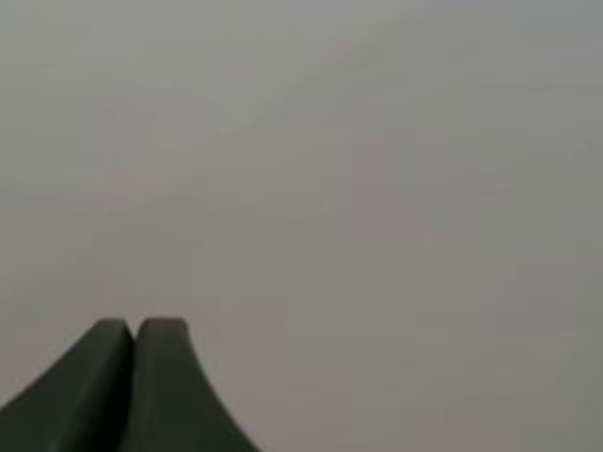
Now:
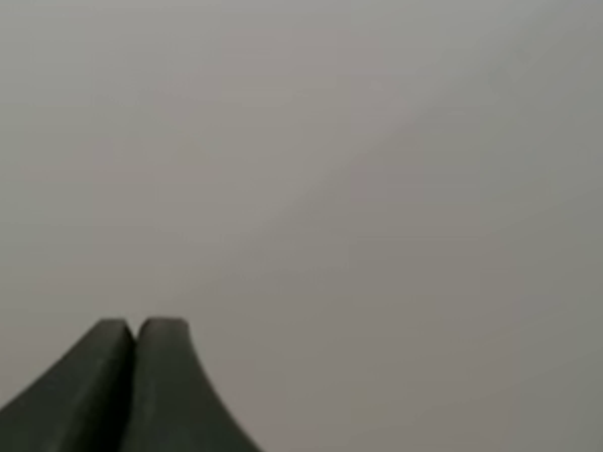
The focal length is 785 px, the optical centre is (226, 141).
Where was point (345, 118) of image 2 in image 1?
out of view
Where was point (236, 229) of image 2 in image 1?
[225, 122]
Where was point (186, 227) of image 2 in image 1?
[165, 119]
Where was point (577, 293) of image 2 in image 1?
out of view
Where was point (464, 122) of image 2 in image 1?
out of view
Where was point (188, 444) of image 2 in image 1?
on the gripper
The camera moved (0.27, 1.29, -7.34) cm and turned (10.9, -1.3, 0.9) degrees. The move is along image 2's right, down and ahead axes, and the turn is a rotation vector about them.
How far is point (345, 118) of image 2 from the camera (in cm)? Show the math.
In image 1: out of view, so can't triangulate
Depth ≈ 44.4 cm
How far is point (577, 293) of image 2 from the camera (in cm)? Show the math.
In image 1: out of view, so can't triangulate
Depth ≈ 46.0 cm
